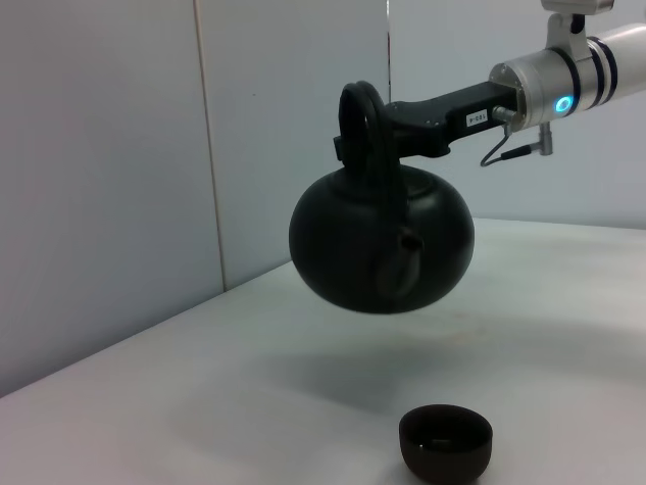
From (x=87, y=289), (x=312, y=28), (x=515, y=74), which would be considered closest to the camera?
(x=515, y=74)

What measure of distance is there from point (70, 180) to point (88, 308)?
0.115 m

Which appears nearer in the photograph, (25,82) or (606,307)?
(25,82)

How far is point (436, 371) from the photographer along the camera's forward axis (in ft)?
1.574

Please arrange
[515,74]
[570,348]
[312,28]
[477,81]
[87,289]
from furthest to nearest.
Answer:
[477,81], [312,28], [87,289], [570,348], [515,74]

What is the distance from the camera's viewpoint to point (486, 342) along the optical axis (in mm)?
522

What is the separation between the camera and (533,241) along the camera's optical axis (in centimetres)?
80.6

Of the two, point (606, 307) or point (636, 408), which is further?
point (606, 307)

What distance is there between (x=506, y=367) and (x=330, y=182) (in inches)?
8.05

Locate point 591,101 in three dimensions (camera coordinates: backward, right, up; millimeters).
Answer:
(-469, 199, 105)

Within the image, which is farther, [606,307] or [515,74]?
[606,307]

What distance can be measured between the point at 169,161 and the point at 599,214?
585mm

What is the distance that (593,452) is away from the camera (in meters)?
0.369

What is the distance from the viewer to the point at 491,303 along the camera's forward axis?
0.606m

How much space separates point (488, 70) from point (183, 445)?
68.7 centimetres

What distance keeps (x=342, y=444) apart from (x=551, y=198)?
2.015 feet

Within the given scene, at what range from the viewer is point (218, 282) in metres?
0.687

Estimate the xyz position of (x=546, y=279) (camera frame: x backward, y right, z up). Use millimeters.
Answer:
(-664, 236, -39)

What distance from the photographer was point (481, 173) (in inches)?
36.61

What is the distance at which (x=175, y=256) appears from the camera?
0.630m

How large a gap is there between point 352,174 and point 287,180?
37.7 centimetres

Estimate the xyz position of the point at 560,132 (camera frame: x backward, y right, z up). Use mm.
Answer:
(-858, 323, 150)

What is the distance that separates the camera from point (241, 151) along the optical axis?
695 mm
